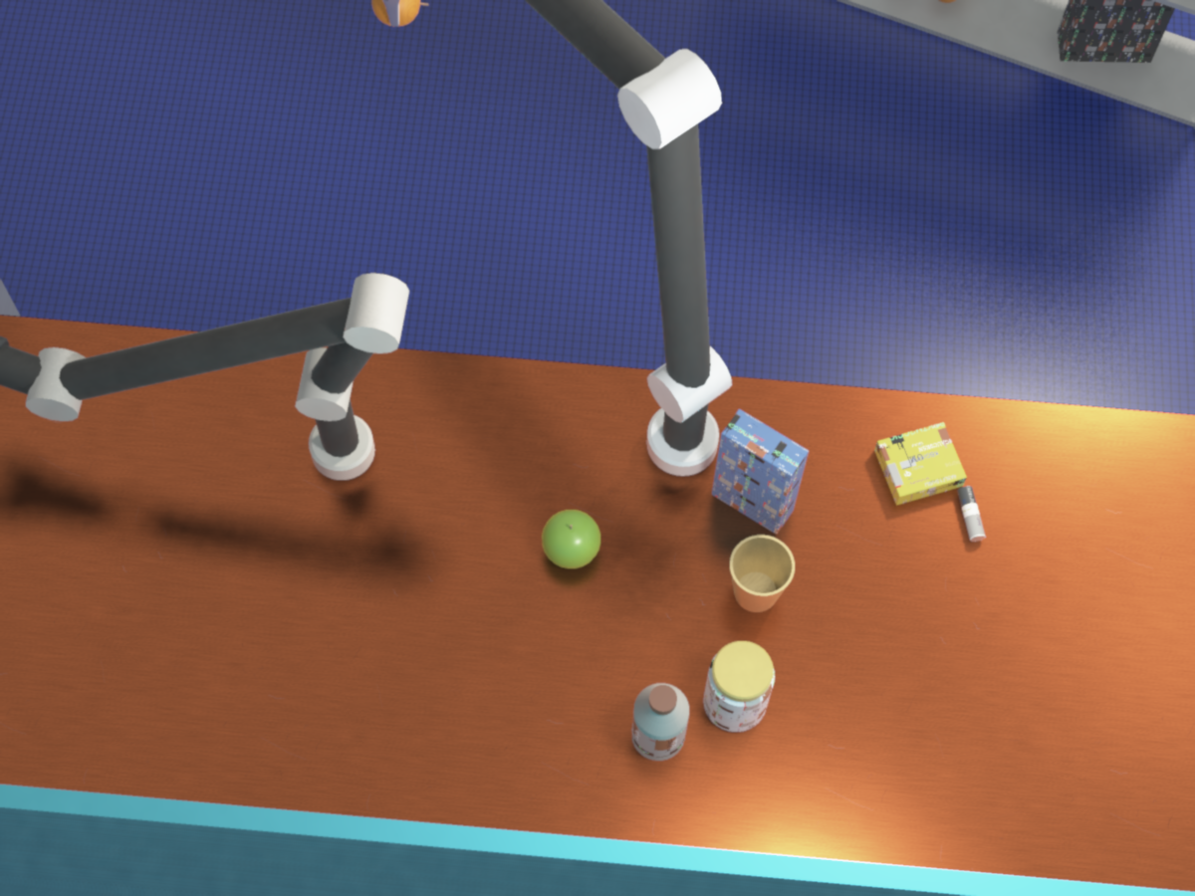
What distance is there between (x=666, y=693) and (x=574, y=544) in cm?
24.1

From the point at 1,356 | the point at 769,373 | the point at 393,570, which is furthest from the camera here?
the point at 769,373

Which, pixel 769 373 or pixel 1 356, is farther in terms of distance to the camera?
pixel 769 373

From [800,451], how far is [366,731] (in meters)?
0.585

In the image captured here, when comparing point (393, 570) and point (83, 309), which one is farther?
point (83, 309)

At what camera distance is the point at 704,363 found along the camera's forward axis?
2.206 metres

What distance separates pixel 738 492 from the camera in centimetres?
234.4

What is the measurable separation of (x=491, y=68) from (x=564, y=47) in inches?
5.22

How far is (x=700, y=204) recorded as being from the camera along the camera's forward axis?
77.69 inches

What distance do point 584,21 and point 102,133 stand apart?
1.716 m

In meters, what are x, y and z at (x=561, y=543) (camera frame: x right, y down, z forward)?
(-0.042, 0.110, 2.307)

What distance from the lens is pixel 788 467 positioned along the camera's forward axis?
2222 mm

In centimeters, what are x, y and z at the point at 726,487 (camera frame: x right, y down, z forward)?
(15.2, 4.6, 235.3)

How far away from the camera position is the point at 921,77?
3.444 m

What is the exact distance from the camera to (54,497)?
2388 millimetres

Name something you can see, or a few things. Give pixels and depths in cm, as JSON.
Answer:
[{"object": "cup", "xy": [760, 571], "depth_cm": 235.2}, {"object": "battery", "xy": [971, 514], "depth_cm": 237.2}]

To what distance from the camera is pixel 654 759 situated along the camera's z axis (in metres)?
2.258

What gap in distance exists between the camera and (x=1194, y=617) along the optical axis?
7.677 feet
